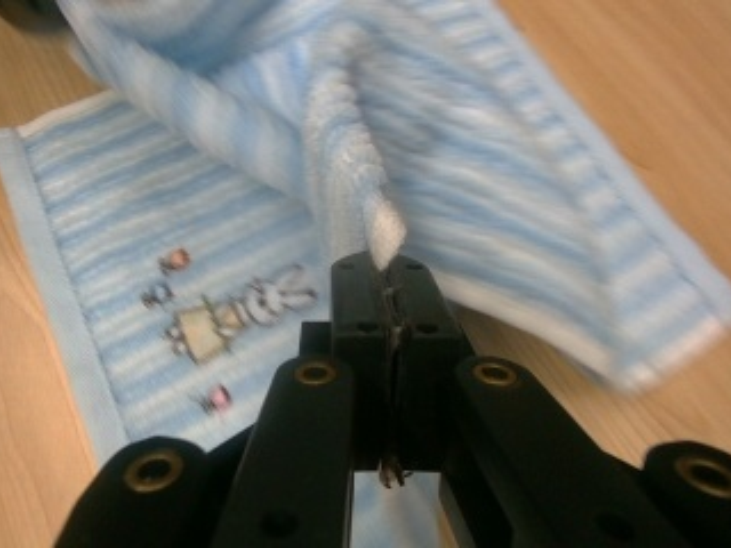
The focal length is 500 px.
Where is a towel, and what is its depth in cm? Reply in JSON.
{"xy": [480, 138], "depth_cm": 22.7}
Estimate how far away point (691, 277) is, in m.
0.218
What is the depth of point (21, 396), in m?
0.194
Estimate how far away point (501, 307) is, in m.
0.196
